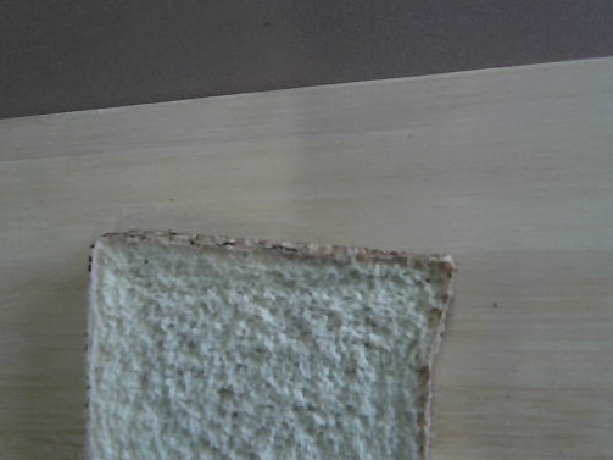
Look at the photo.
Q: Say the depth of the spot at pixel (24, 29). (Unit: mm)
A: around 221 millimetres
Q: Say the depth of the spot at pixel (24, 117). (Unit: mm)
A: around 205 millimetres
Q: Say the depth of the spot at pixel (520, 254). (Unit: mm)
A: around 164 millimetres
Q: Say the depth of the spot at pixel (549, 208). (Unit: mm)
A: around 163 millimetres
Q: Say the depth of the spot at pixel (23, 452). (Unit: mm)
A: around 195 millimetres
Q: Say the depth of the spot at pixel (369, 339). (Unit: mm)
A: around 163 millimetres
